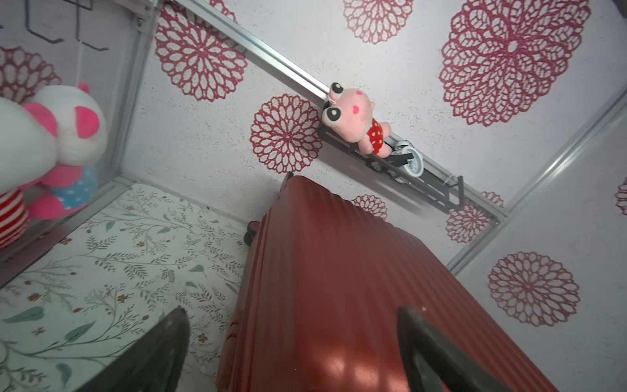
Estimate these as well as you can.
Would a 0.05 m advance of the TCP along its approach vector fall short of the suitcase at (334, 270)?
yep

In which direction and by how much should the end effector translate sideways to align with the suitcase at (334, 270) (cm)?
3.9 cm to the right

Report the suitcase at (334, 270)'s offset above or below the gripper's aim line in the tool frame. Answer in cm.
9.3 cm down

